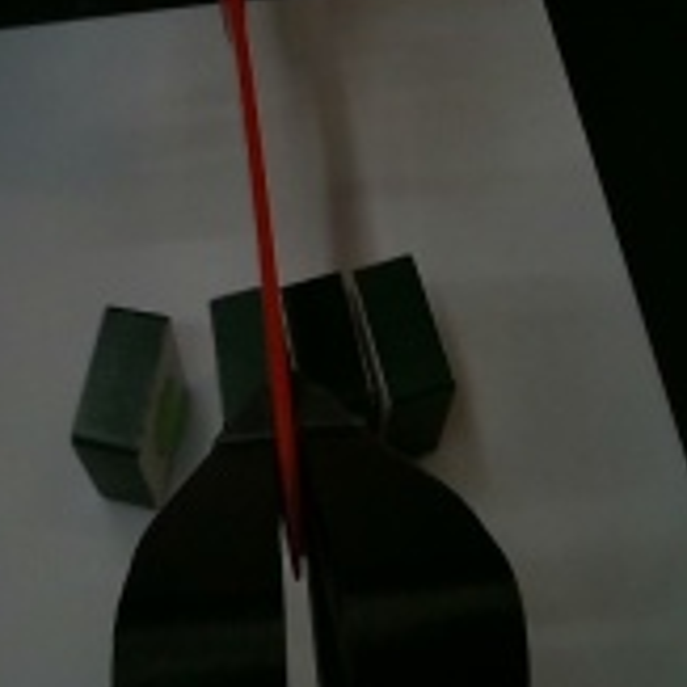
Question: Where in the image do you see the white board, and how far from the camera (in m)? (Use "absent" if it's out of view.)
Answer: <276, 94>, 0.269 m

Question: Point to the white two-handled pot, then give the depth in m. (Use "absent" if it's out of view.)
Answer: absent

